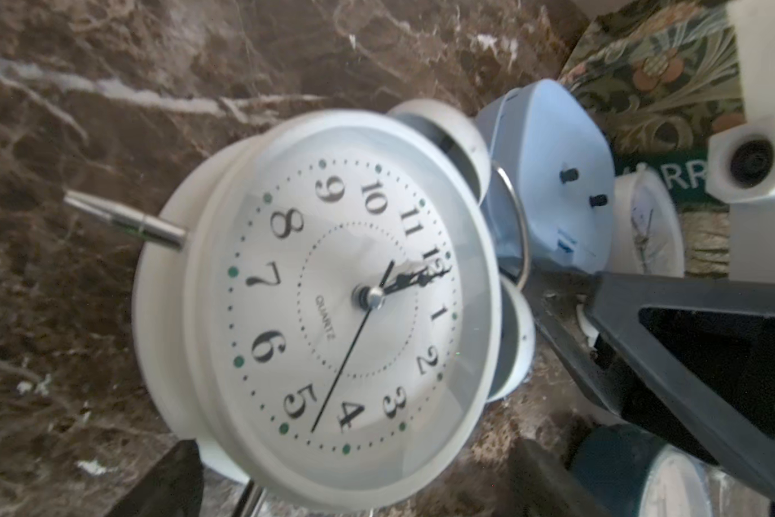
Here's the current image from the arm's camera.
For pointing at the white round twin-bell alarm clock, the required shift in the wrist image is up.
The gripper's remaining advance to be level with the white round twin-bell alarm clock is 2.3 cm.
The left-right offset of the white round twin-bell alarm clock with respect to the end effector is 1.0 cm left.
